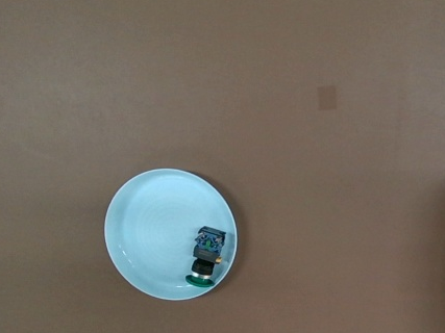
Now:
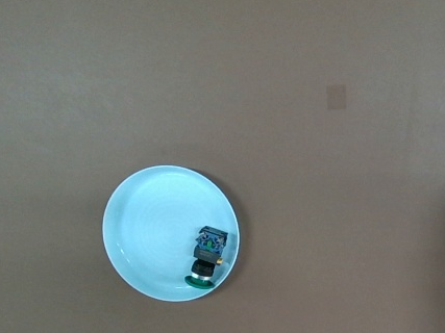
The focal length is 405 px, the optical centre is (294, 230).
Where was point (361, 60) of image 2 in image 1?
[350, 62]
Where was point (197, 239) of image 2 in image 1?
[196, 239]
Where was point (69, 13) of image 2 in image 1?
[66, 23]
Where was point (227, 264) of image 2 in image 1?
[226, 263]
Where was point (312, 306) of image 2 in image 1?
[309, 301]
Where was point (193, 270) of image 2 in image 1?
[193, 269]
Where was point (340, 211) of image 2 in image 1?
[334, 208]
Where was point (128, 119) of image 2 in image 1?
[126, 124]
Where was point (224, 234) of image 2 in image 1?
[222, 234]
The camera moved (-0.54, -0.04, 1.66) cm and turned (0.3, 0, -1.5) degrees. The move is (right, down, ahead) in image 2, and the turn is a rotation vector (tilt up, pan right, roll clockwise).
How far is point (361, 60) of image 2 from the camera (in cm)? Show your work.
Match in image 1: (350, 62)
Lens distortion: small
Without the rotation = (350, 62) rotated by (-0.3, 0, 1.5) degrees = (354, 66)
Parallax in x = 354 - 361 = -7 px, too small to triangulate
Depth ≈ 49.7 cm
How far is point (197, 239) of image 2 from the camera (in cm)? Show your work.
Match in image 1: (196, 239)
Lens distortion: small
Without the rotation = (196, 239) rotated by (-0.3, 0, 1.5) degrees = (196, 239)
Parallax in x = 196 - 197 = -1 px, too small to triangulate
Depth ≈ 52.6 cm
